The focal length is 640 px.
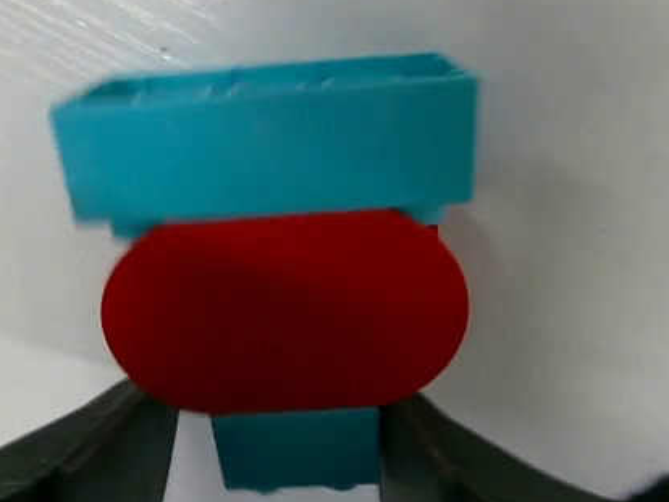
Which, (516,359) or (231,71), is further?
(516,359)

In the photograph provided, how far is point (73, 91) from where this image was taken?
12.2 centimetres

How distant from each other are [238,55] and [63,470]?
0.08m

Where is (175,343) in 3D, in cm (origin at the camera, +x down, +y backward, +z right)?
(1.5, -10.4, -2.7)

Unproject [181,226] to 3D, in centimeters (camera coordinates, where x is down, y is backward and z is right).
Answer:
(-0.4, -9.7, -2.3)

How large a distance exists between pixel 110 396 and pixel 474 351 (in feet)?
0.27

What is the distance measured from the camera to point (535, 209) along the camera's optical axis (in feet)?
0.44

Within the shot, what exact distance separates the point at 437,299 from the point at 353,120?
32 mm

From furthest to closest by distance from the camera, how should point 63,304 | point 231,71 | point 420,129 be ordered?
1. point 63,304
2. point 231,71
3. point 420,129

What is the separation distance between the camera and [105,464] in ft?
0.29

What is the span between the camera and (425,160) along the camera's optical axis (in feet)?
0.31

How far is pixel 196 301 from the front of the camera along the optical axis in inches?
4.01

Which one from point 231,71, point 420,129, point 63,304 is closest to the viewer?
point 420,129

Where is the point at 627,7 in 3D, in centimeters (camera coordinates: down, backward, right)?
(-4.3, -12.0, 5.2)

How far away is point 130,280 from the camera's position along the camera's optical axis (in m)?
0.10

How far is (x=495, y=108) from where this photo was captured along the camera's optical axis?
126mm

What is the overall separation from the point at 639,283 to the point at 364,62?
0.250 feet

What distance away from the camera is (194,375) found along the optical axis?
10.7 centimetres

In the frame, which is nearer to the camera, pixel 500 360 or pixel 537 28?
pixel 537 28

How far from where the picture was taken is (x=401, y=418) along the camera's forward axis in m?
0.11

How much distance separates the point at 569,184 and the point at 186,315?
0.08m

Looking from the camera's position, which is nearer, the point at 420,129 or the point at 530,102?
the point at 420,129

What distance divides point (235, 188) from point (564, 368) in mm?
95
